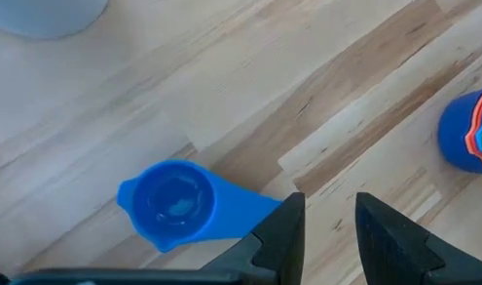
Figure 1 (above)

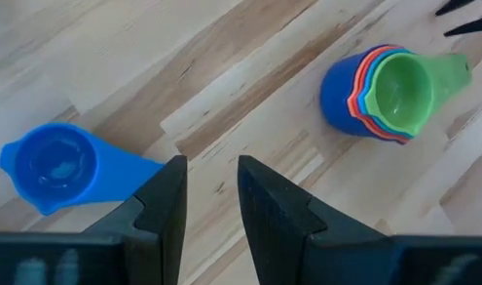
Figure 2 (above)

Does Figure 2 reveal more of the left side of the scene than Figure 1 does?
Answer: No.
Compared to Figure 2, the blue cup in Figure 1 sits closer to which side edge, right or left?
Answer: Right.
